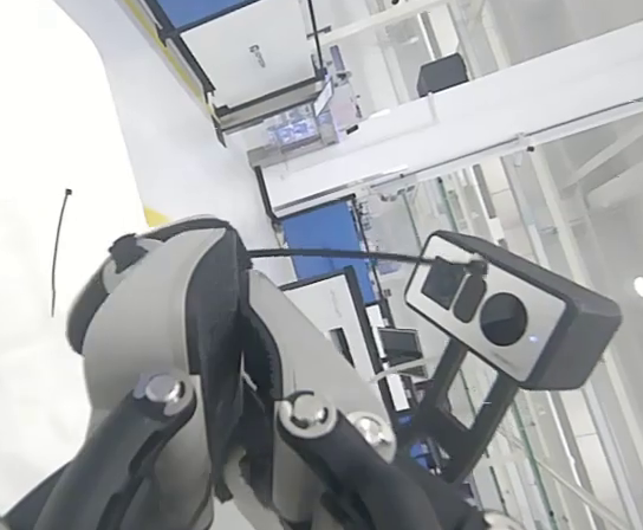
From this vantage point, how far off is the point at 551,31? approximately 4.23 m
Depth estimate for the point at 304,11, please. approximately 2.62 m
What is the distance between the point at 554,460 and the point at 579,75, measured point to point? approximately 3.23 m
